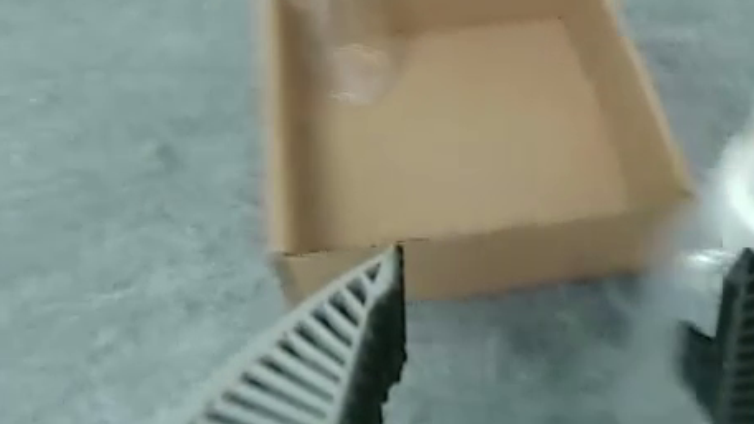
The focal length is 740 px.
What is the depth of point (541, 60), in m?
0.348
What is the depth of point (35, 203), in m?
0.299
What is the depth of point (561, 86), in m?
0.338
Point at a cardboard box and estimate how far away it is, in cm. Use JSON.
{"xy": [515, 159], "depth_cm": 31.7}
